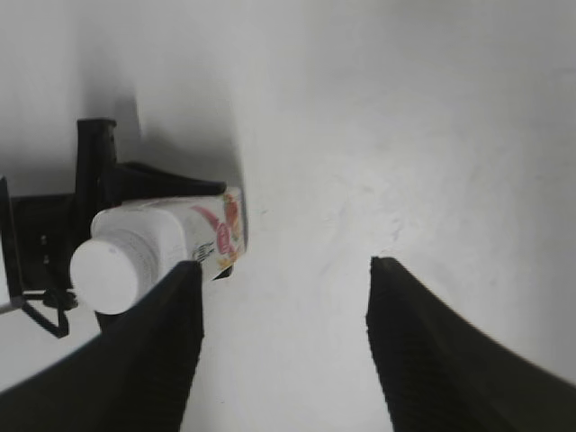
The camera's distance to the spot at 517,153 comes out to 27.4cm.
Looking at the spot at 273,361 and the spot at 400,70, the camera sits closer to the spot at 400,70.
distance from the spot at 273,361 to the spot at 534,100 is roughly 26.2cm
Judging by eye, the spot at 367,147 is 29.5cm from the camera.
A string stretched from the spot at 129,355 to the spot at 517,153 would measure 26.5cm.
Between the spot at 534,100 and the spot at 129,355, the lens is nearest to the spot at 129,355.
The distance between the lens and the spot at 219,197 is 29.5cm.
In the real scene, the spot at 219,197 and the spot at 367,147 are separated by 10.5cm, point to point.
